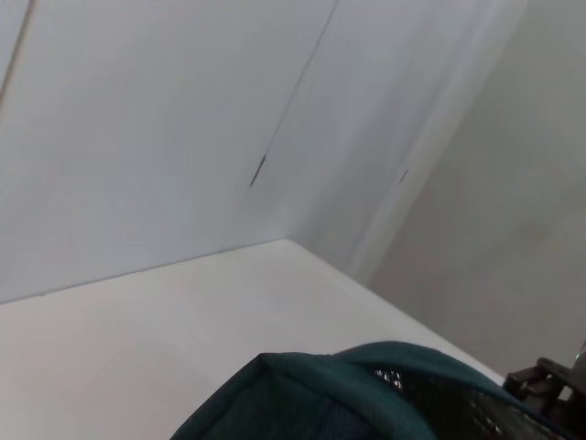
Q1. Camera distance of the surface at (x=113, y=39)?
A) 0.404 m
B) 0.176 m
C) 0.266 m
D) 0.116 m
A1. A) 0.404 m

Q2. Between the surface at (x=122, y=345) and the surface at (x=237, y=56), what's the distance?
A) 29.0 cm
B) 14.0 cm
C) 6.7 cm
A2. A) 29.0 cm

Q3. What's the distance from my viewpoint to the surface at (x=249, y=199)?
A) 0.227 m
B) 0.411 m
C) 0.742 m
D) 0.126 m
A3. C) 0.742 m

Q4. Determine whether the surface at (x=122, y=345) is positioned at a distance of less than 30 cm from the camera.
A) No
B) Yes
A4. A) No

